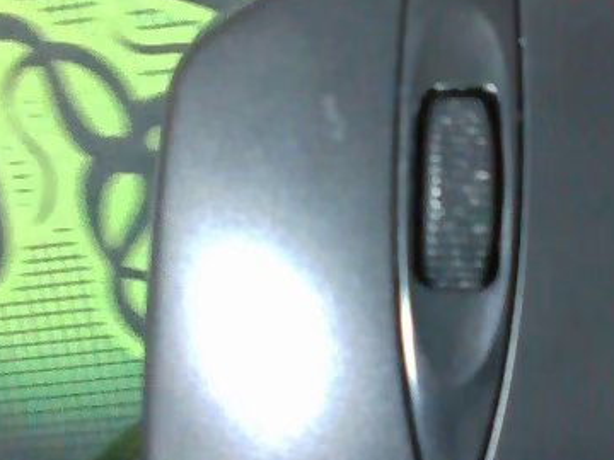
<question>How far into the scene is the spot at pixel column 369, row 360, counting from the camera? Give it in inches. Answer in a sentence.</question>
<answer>The depth of the spot at pixel column 369, row 360 is 3.7 inches.</answer>
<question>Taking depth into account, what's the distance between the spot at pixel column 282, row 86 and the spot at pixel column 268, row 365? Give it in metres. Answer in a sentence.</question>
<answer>The vector from the spot at pixel column 282, row 86 to the spot at pixel column 268, row 365 has a length of 0.027 metres.</answer>
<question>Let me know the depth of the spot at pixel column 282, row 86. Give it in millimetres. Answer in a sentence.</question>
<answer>From the viewpoint of this photo, the spot at pixel column 282, row 86 is 101 millimetres away.</answer>
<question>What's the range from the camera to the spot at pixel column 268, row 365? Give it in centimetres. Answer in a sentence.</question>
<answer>The z-distance from the camera to the spot at pixel column 268, row 365 is 9.5 centimetres.</answer>
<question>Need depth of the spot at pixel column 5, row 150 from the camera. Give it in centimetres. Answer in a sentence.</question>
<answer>The camera sees the spot at pixel column 5, row 150 at a depth of 27.2 centimetres.</answer>
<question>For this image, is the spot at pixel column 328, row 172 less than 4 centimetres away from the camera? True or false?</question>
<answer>False.</answer>
